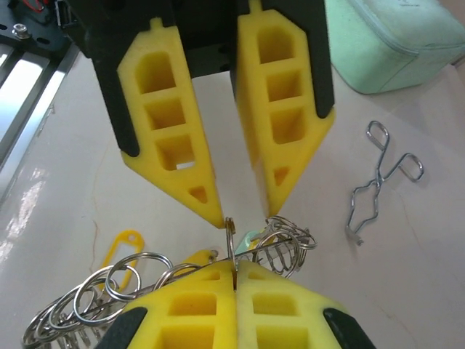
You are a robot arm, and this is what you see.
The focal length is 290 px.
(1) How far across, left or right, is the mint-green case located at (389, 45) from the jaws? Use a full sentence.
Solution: The arm's lateral step to align the jaws with the mint-green case located at (389, 45) is 20.8 cm to the right.
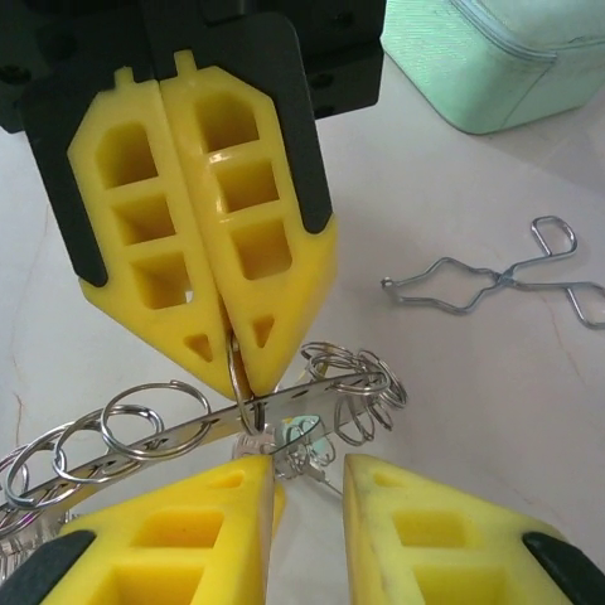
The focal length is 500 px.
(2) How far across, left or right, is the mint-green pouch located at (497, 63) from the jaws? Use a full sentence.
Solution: The arm's lateral step to align the jaws with the mint-green pouch located at (497, 63) is 15.3 cm to the right.
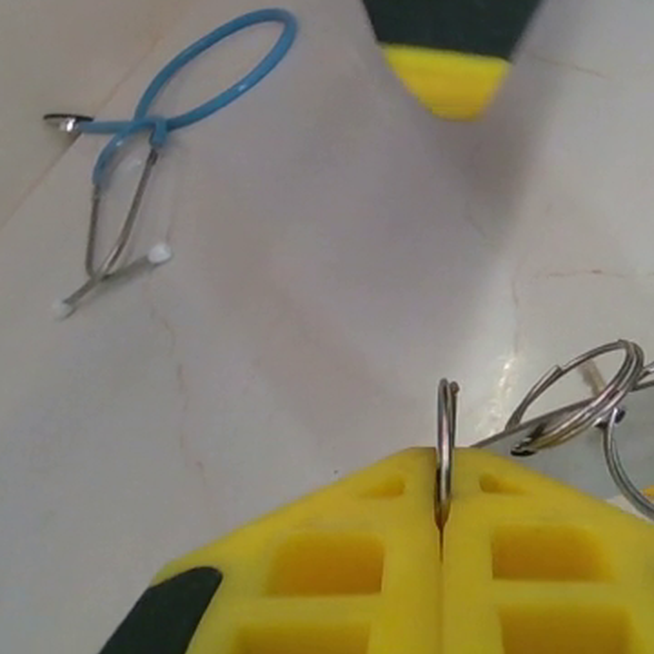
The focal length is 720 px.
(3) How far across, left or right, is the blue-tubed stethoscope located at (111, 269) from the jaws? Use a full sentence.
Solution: The arm's lateral step to align the jaws with the blue-tubed stethoscope located at (111, 269) is 20.6 cm to the left.
